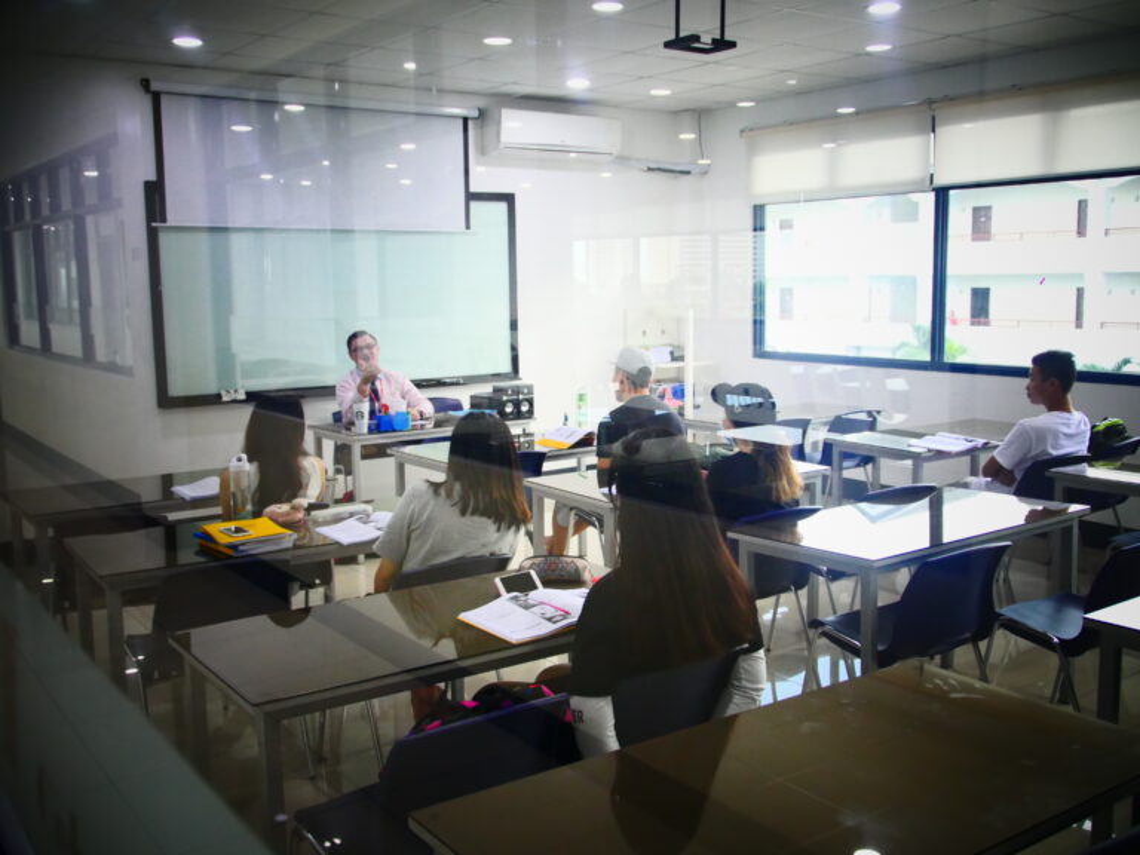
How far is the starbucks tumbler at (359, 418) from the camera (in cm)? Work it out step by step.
Edge pixels: (361, 398), (360, 434)
True size across the line of sight ≈ 21.7 cm
Size in pixels = √((361 - 360)² + (434 - 398)²) = 36 px
Focal length ≈ 1120 px
Depth = focal length · true size / size in pixels = 1120 · 21.7 / 36 = 675.1 cm
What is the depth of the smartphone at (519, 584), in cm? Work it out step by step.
Edge pixels: (496, 588), (538, 577)
True size across the line of sight ≈ 12.5 cm
Size in pixels = √((538 - 496)² + (588 - 577)²) = 43 px
Depth = focal length · true size / size in pixels = 1120 · 12.5 / 43 = 325.6 cm
